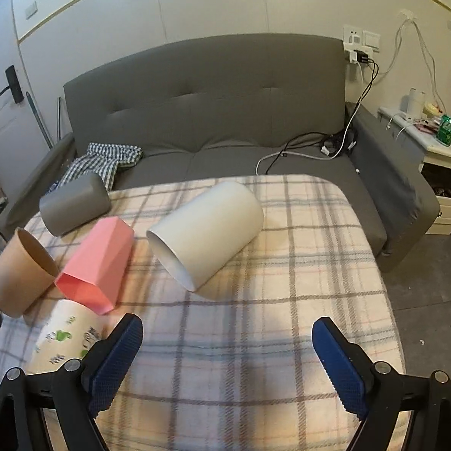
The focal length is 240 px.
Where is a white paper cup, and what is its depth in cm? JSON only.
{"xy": [72, 329], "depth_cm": 15.4}
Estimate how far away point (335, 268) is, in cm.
22.5
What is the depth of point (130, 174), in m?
0.786
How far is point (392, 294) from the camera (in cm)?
69.8
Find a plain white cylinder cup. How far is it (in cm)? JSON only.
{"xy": [199, 236], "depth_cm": 18.9}
